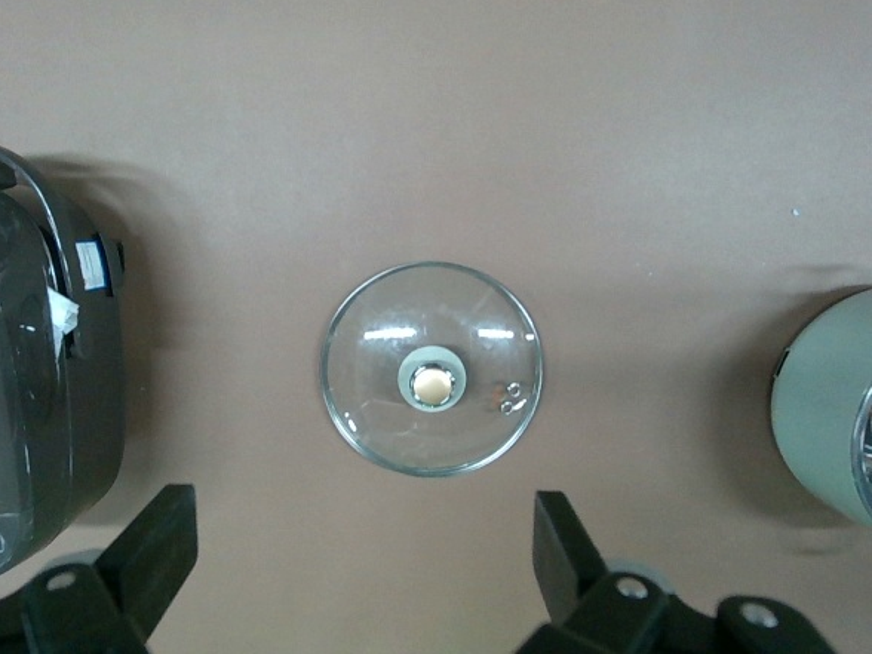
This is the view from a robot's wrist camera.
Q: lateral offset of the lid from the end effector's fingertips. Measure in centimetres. Right 3.8 centimetres.
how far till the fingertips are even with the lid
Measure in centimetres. 41.0 centimetres.
